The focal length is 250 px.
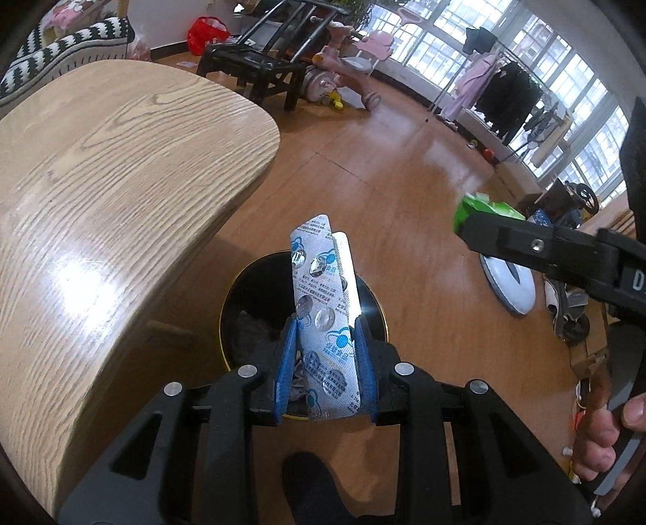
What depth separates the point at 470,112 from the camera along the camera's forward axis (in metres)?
2.18

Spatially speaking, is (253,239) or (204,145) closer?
(204,145)

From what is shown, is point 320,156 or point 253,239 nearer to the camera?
point 253,239

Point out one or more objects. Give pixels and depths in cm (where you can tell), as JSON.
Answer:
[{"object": "green shell", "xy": [468, 210], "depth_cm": 10.5}, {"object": "rounded wooden table", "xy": [101, 201]}, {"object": "black trash bin", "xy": [242, 299]}, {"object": "silver pill blister pack", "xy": [323, 306], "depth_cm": 12.1}]

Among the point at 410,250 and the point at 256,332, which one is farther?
the point at 410,250

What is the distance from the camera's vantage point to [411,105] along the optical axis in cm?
221.2

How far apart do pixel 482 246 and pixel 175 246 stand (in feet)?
0.49

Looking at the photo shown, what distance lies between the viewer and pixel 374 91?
4.774 feet

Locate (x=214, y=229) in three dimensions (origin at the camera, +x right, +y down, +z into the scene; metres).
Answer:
(-0.066, -0.020, 0.139)

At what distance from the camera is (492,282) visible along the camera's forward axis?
3.256 feet

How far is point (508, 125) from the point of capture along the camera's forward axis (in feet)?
5.12

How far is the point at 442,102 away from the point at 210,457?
3.23 m

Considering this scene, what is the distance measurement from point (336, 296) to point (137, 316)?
0.10 m

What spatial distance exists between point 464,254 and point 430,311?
0.45m

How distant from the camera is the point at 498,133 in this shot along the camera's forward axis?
1.69 m

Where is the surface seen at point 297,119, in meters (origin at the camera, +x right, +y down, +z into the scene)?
(-0.132, -0.697, 1.075)

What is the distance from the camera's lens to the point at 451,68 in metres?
2.06

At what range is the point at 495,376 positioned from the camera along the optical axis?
74.5 cm
